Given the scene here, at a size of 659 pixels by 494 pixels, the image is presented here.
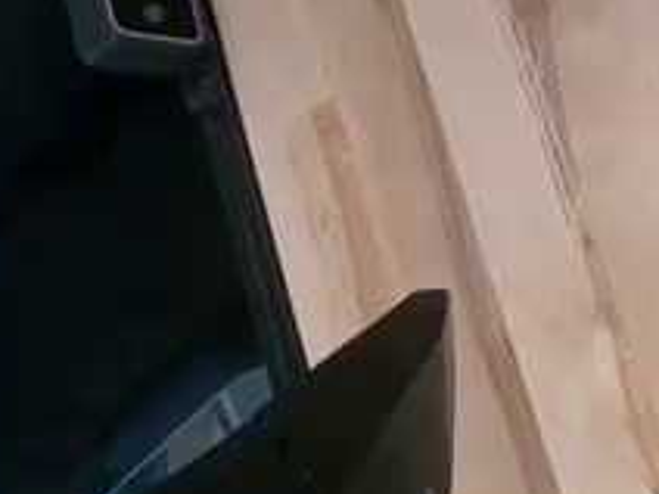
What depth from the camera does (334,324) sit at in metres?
0.411

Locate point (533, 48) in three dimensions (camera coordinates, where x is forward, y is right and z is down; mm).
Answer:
(349, 72, -70)

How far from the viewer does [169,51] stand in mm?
430

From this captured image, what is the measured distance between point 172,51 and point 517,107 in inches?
6.06

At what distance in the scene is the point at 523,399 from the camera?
1.165ft

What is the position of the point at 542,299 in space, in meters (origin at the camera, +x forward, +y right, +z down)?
(0.349, 0.075, 0.019)

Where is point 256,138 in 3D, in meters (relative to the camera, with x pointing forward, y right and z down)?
(0.437, -0.029, -0.046)

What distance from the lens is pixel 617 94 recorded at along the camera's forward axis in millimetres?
328

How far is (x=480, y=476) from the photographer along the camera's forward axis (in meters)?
0.368

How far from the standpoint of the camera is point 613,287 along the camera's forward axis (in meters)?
0.331

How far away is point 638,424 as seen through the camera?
1.071ft

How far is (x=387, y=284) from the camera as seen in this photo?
0.394 meters

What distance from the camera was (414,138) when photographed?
38.4 cm

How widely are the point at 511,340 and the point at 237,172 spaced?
147mm
